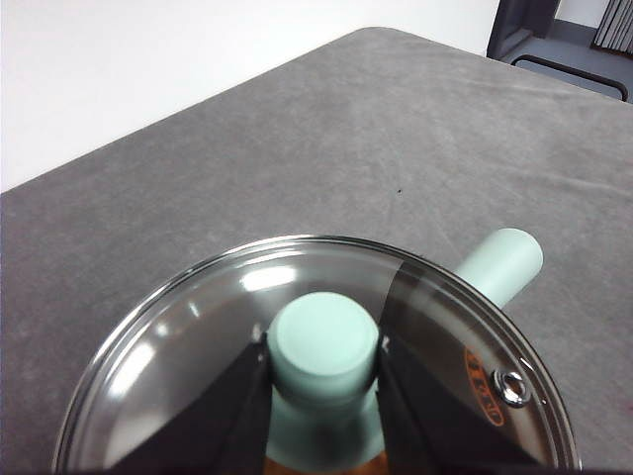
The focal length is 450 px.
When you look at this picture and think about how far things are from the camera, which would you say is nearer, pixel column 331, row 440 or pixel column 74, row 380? pixel column 331, row 440
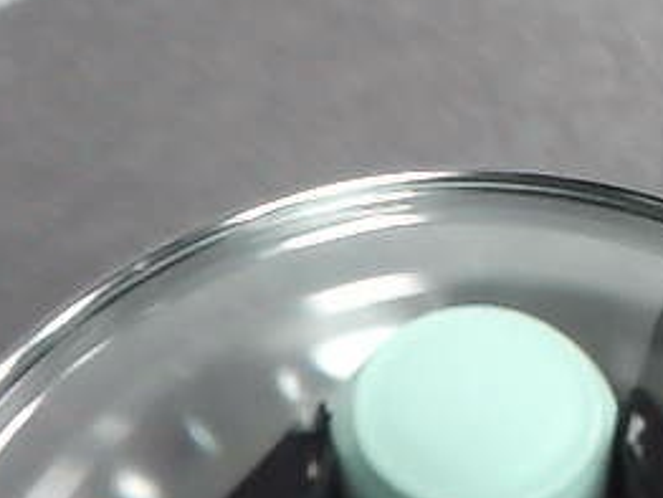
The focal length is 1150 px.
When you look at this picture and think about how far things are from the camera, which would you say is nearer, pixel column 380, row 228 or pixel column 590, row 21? pixel column 380, row 228
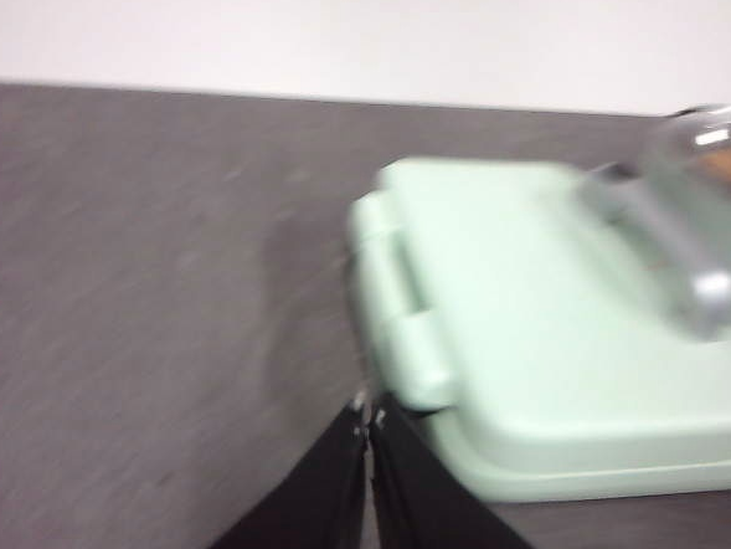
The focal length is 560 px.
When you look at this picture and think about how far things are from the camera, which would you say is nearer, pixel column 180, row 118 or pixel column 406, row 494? pixel column 406, row 494
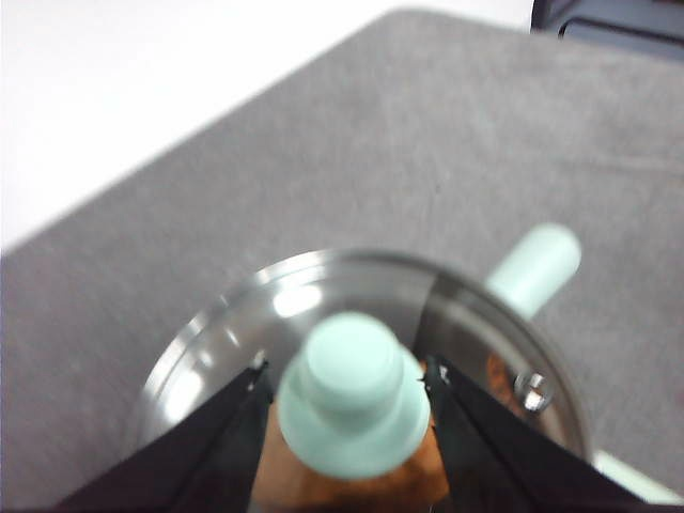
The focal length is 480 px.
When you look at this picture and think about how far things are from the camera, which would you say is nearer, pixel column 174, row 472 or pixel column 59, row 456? pixel column 174, row 472
